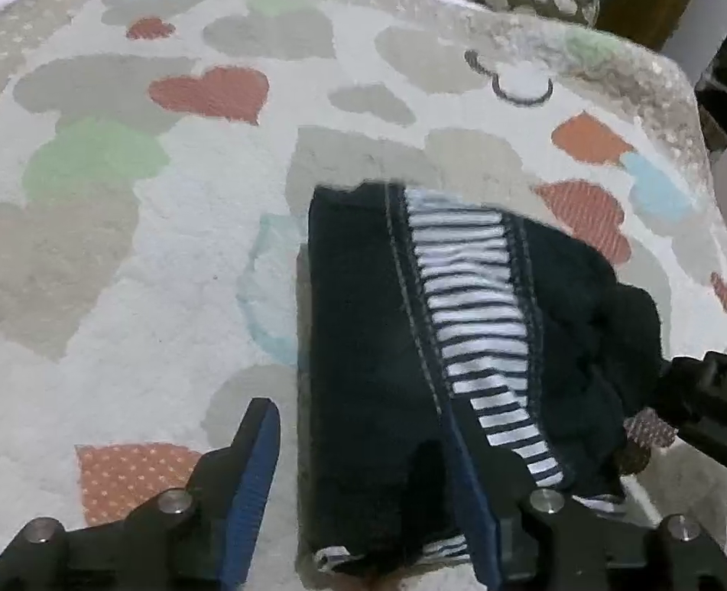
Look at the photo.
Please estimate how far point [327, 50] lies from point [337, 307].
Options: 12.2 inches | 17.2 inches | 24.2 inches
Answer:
12.2 inches
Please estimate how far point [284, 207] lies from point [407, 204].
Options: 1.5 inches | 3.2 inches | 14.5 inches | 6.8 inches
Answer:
3.2 inches
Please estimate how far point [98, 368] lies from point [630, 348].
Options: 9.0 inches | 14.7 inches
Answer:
9.0 inches
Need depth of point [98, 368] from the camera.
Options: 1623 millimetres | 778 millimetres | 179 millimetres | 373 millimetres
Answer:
179 millimetres
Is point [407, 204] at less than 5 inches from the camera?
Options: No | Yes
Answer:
No
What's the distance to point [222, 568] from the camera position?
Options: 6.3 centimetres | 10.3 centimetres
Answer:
6.3 centimetres
